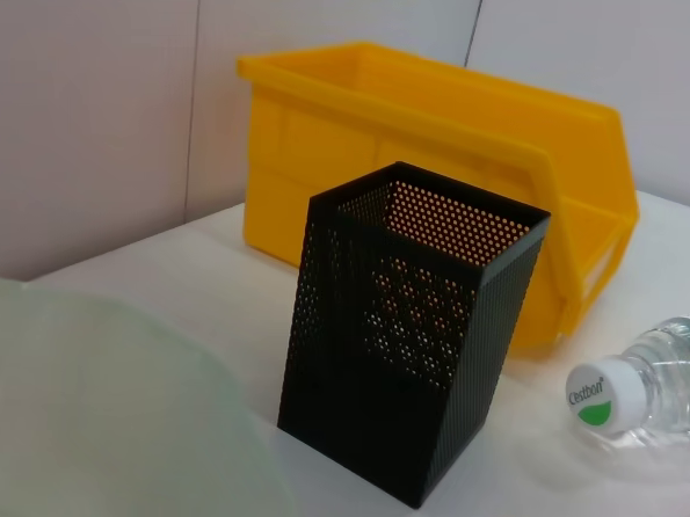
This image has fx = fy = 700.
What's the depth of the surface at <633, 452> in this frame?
13.1 inches
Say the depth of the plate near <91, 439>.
9.9 inches
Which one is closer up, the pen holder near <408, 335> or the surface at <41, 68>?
the pen holder near <408, 335>
